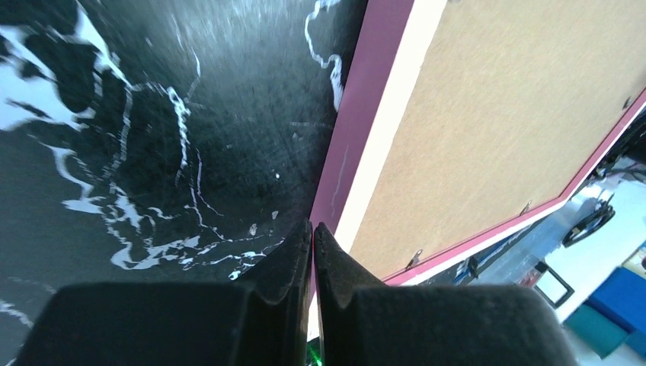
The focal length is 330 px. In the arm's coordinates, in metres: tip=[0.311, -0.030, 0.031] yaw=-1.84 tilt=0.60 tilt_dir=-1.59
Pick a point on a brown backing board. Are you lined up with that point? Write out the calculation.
Brown backing board: at (532, 72)
Going straight down, the gripper lands at: (295, 206)
Offset right in the image ~ 0.161 m
Offset up in the image ~ 0.033 m
Image right, in the arm's axes = (cos(yaw), sin(yaw)) = (cos(-1.84), sin(-1.84)) = (-0.266, -0.964)
Image up, in the arm's axes = (-sin(yaw), cos(yaw)) = (0.964, -0.266)
Move = offset right * image right + offset up * image up = 0.161 * (-0.266, -0.964) + 0.033 * (0.964, -0.266) = (-0.011, -0.164) m
Target = tip + move = (0.311, -0.030) + (-0.011, -0.164) = (0.300, -0.194) m
Distance to move = sqrt((-0.011)**2 + (-0.164)**2) = 0.164 m
Lined up (within 0.02 m)? 0.164 >= 0.02, so no
